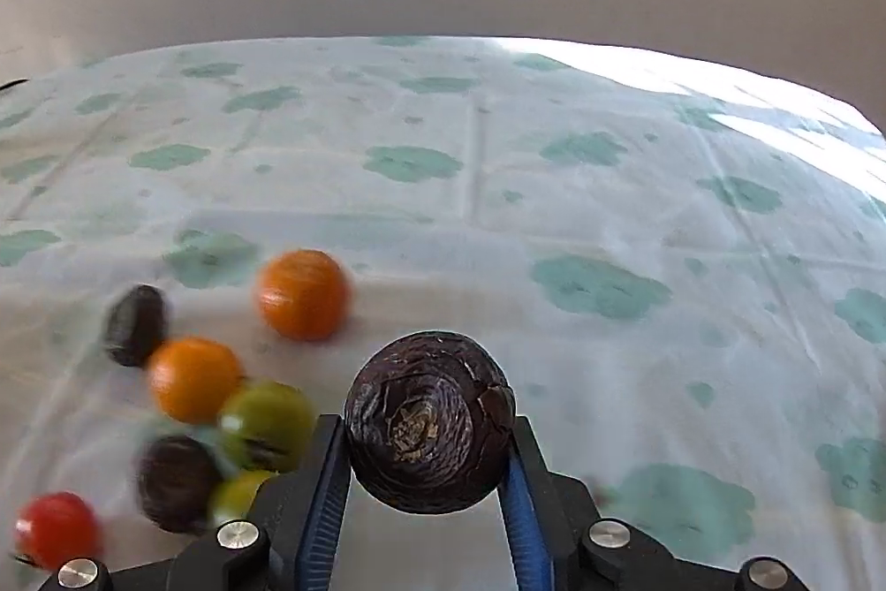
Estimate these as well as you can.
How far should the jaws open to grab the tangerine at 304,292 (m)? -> 0.041 metres
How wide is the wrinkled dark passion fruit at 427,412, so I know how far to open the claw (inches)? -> 1.4 inches
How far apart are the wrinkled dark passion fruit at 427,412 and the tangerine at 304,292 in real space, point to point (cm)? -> 13.2 centimetres
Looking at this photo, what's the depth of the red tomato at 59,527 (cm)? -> 14.8 centimetres
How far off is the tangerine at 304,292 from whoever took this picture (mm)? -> 225 millimetres
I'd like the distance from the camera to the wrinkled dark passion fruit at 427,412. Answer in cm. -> 10.6 centimetres
